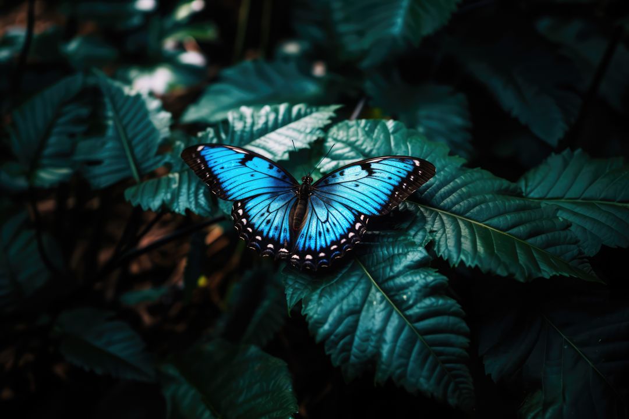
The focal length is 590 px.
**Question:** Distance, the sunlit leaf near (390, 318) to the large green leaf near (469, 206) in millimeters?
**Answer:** 71

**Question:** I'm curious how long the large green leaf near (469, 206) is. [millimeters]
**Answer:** 148

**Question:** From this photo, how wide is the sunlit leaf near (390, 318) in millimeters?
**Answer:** 66

